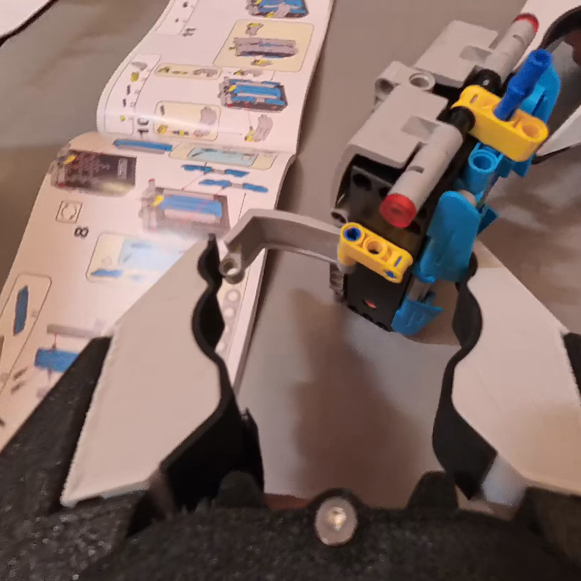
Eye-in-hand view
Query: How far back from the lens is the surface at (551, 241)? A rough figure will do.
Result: 19 cm
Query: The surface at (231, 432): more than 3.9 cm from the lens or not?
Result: yes
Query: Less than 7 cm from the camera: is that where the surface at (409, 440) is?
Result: no
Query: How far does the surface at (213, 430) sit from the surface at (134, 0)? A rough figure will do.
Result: 37 cm
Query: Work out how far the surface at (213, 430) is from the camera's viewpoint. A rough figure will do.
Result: 7 cm
